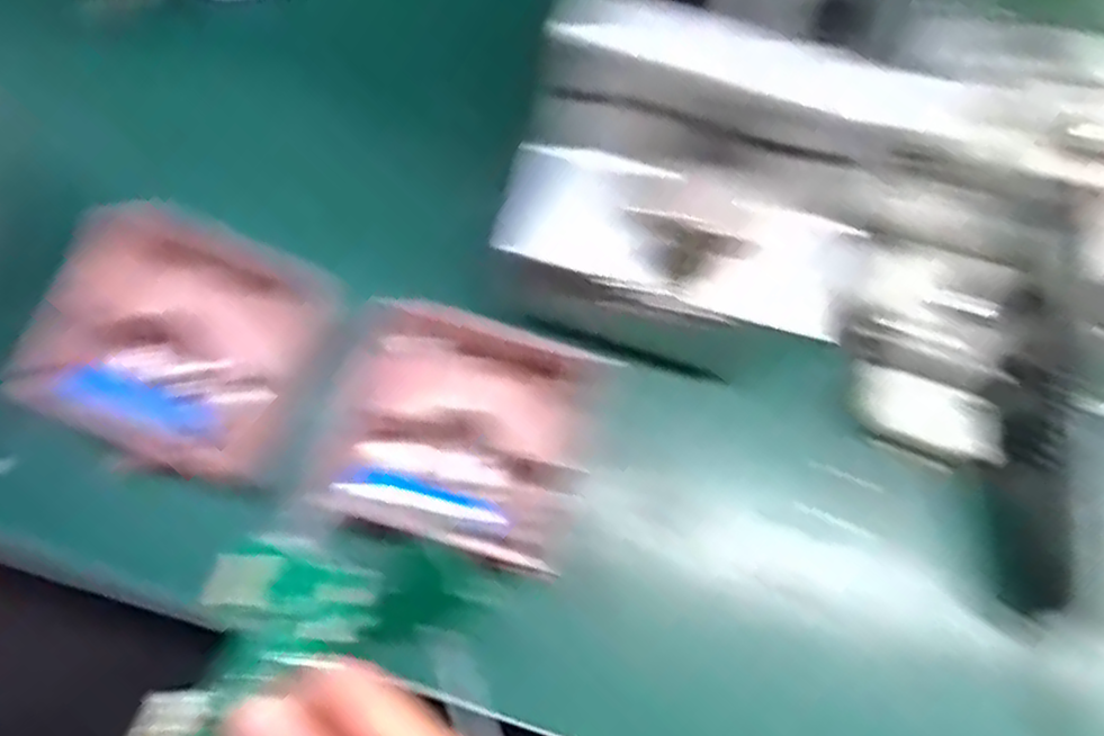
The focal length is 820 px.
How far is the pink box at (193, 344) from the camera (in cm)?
39.9
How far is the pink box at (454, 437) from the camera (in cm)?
38.5
